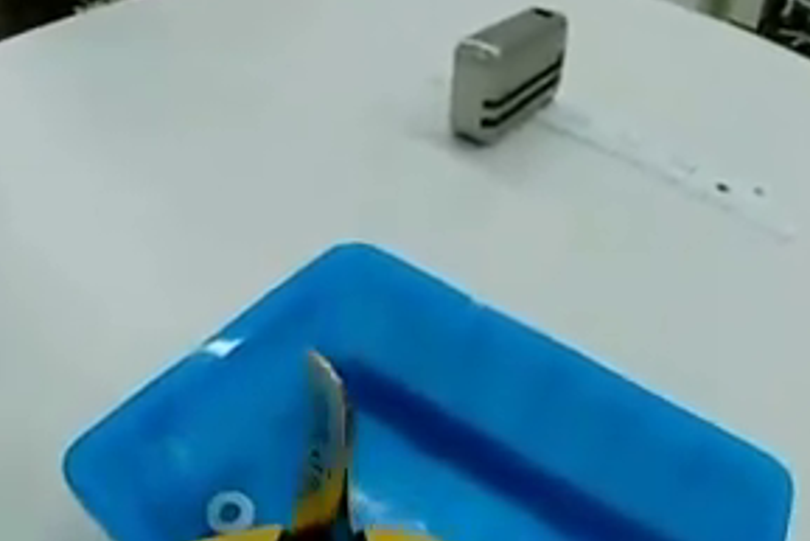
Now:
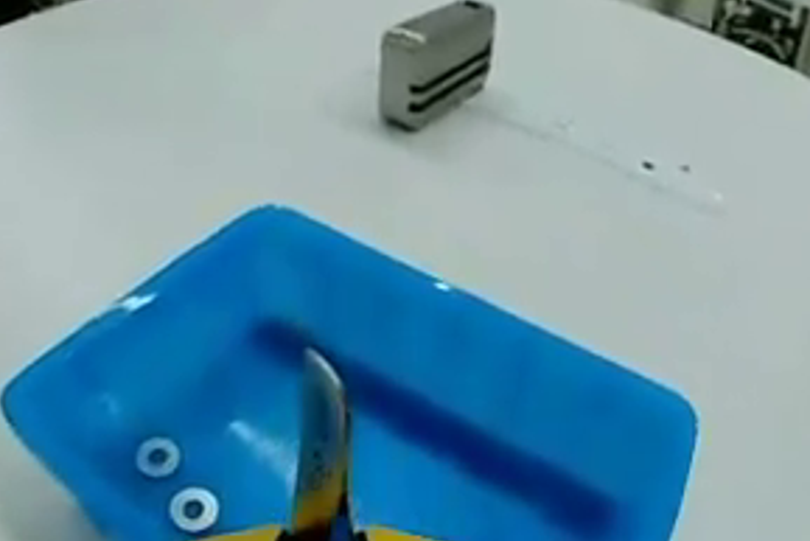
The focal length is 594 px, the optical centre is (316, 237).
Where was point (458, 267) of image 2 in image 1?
[544, 308]
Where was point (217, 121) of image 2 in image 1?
[279, 133]
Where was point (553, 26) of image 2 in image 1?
[621, 36]
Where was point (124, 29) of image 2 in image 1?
[177, 31]
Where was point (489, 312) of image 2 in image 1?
[589, 367]
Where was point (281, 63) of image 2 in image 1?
[343, 70]
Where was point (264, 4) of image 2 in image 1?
[321, 6]
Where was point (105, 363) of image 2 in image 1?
[177, 417]
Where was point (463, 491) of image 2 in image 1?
out of view
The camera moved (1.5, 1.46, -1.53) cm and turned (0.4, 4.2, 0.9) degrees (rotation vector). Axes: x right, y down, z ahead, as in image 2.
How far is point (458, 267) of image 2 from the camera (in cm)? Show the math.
Match in image 1: (544, 308)
Lens distortion: too large to triangulate
Depth ≈ 27.7 cm
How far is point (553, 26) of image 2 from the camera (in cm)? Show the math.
Match in image 1: (621, 36)
Lens distortion: too large to triangulate
Depth ≈ 61.6 cm
